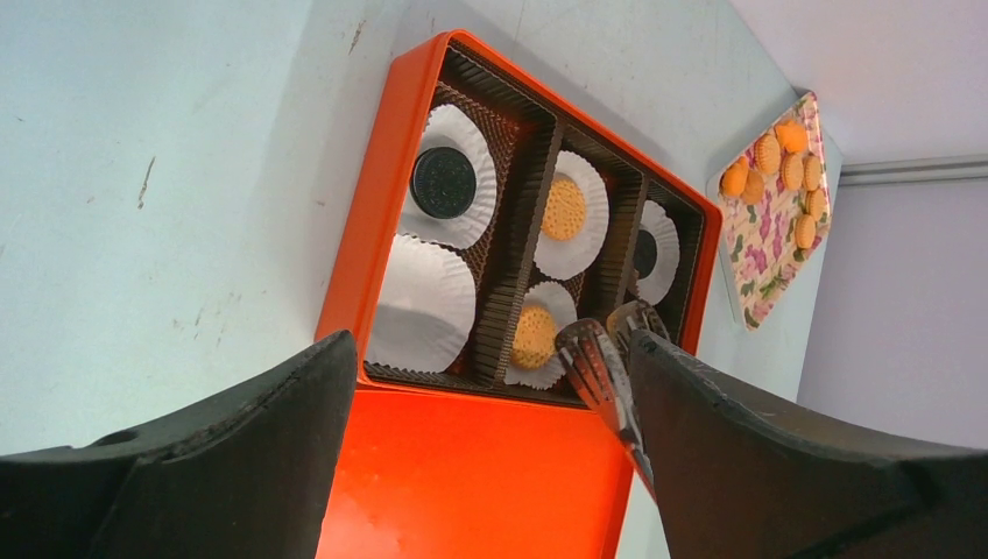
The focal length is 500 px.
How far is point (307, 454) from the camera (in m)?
0.109
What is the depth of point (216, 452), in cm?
7.4
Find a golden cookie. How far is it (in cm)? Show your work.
Location: (564, 218)
Opposite edges: (558, 240), (573, 181)
Apparent span = √((573 − 558)² + (240 − 181)²) = 61 px
Actual span ≈ 4.8 cm
Depth = focal length × actual span ÷ apparent span = 500 × 4.8 ÷ 61 = 39.3 cm
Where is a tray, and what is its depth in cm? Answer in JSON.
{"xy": [763, 261], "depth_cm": 64.5}
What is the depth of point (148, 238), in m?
0.238
